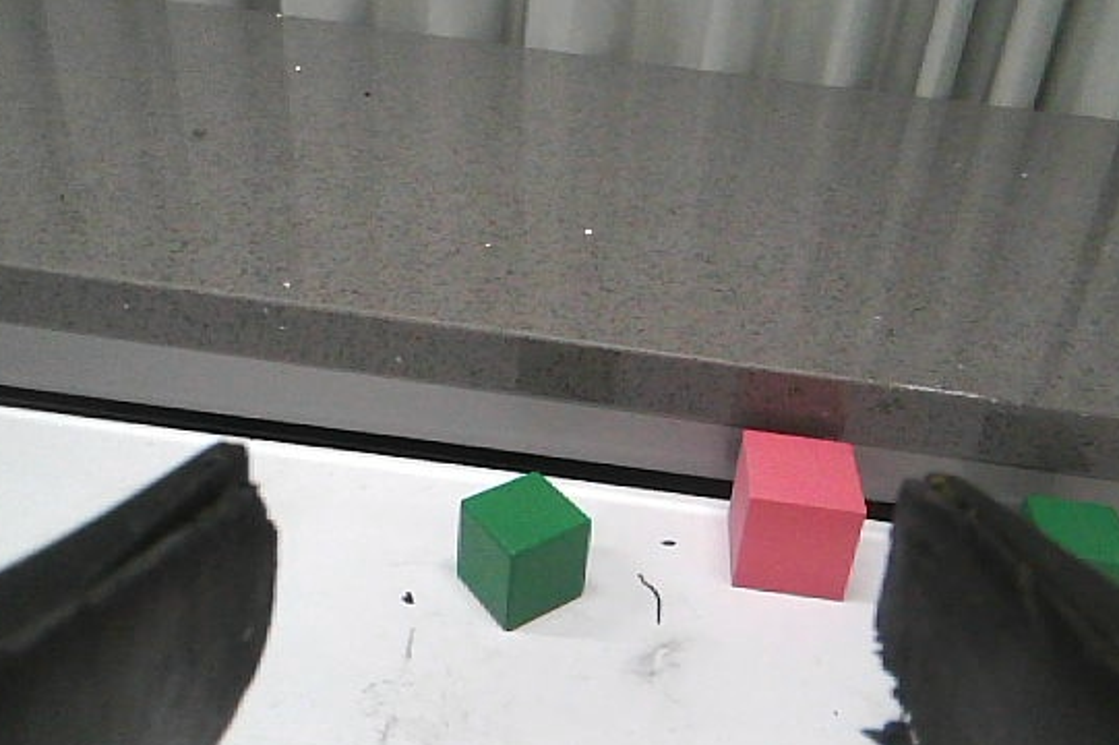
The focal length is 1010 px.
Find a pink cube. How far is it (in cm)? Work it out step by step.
Location: (797, 493)
Edges: (787, 591), (808, 439)
Span in pixels = sqrt((808 - 787)**2 + (591 - 439)**2) = 153 px
Physical span ~ 8.1 cm
Distance = focal length * physical span / span in pixels = 1010 * 8.1 / 153 = 53.5 cm
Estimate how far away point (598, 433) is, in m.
0.599
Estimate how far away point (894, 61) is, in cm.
112.5
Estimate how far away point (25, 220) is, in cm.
63.3
